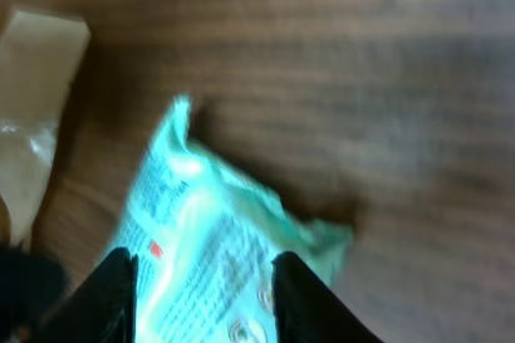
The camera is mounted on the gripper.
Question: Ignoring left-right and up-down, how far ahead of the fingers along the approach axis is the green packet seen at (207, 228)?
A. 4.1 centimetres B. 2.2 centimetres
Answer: A.

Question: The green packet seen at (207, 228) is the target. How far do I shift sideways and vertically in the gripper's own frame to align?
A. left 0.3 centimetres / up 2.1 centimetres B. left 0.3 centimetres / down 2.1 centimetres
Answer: B.

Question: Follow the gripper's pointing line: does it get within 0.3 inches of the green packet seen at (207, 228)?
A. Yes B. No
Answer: B.

